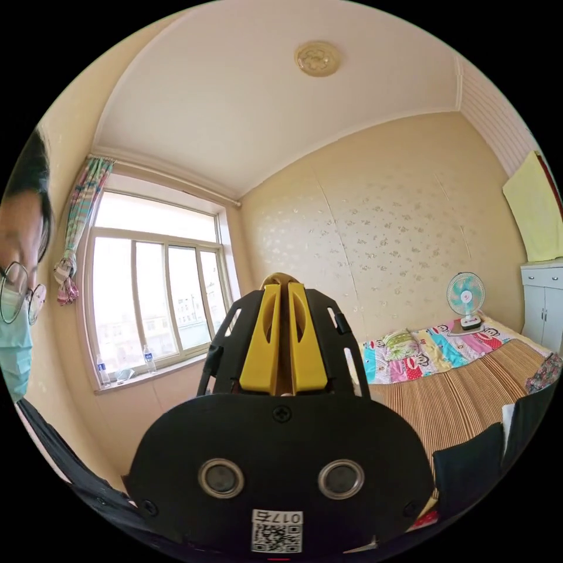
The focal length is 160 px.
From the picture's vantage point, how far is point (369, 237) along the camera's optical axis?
1535 mm

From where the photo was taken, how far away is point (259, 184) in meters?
2.28

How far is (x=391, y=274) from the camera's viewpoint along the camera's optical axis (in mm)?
1449

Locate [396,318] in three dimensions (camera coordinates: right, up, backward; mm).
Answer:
(1156, -299, -1435)

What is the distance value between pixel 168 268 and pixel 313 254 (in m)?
1.72

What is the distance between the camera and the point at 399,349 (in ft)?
3.70

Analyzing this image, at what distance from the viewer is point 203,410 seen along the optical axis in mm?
43

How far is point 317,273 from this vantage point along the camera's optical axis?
6.155ft

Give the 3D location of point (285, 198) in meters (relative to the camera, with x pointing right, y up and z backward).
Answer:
(0.035, 1.201, -2.017)

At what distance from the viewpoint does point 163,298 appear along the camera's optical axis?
152.7 centimetres

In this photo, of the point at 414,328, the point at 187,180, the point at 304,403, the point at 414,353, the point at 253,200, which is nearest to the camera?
the point at 304,403

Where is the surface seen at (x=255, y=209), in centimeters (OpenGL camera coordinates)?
(-42.1, 119.1, -231.2)

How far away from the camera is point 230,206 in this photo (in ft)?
7.87

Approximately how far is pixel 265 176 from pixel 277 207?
0.65 metres

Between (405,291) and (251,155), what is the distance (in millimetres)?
2460

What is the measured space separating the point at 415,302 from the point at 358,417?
71.87 inches

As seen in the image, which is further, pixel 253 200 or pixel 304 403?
pixel 253 200

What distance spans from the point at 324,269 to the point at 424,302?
114.1 cm

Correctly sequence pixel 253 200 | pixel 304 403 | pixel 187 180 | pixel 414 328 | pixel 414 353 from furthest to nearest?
pixel 253 200 > pixel 187 180 > pixel 414 328 > pixel 414 353 > pixel 304 403

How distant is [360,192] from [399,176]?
1.638 feet

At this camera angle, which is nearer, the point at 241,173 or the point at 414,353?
the point at 414,353

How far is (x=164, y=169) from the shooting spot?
4.920ft

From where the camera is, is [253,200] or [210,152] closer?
[210,152]
